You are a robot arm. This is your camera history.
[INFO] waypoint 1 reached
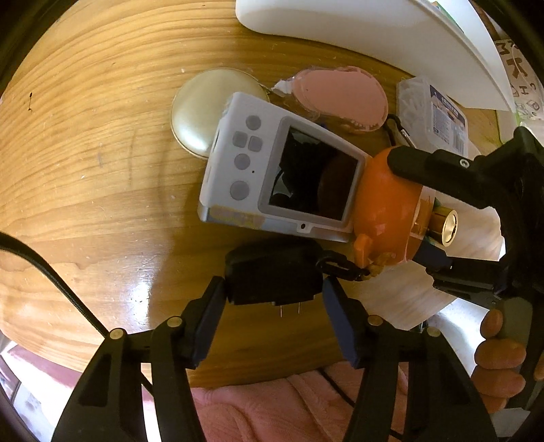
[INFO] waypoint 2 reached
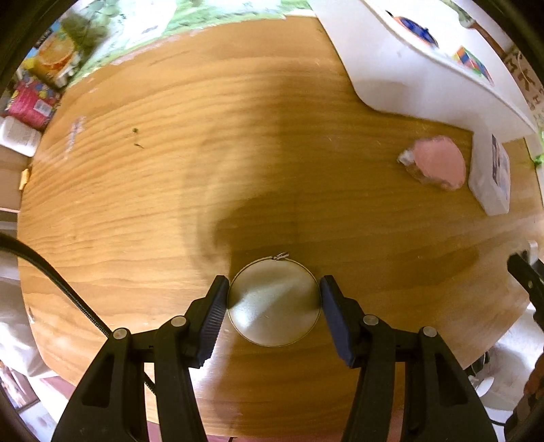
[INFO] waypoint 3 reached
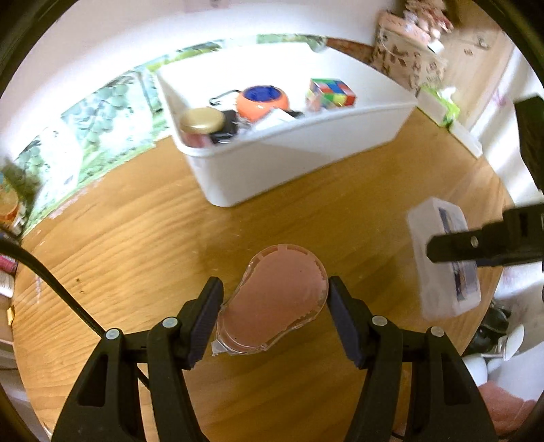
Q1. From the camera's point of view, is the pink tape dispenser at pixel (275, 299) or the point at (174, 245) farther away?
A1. The point at (174, 245) is more distant.

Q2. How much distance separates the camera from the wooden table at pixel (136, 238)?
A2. The wooden table at pixel (136, 238) sits about 18.4 centimetres away.

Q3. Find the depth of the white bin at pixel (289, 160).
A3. I'd say 18.2 centimetres.

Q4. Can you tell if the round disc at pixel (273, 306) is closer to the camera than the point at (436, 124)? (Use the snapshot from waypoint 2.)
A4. yep

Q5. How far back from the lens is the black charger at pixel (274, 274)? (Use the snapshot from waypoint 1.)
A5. Maybe 11.6 centimetres.

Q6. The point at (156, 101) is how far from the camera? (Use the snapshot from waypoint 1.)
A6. 9.4 centimetres or so.

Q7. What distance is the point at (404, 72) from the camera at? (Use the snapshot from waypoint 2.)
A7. 13.8 centimetres.

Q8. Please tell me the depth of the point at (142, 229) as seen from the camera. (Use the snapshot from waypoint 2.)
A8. Estimated at 13.2 centimetres.

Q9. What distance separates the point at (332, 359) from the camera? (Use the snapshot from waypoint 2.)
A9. Approximately 12.7 centimetres.

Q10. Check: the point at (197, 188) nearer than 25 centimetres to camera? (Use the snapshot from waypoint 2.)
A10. yep

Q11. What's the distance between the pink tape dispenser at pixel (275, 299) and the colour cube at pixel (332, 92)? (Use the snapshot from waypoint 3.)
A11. I get 26.1 centimetres.

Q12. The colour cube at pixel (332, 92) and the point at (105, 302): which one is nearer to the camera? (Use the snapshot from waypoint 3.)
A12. The point at (105, 302) sits closer.

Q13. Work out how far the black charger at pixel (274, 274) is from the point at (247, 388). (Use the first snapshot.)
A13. roughly 14.2 centimetres

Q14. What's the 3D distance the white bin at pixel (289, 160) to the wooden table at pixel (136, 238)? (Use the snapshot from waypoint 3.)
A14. Around 17.3 centimetres.

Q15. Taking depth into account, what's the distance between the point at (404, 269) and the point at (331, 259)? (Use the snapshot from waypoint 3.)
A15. About 8.3 centimetres, straight-line.

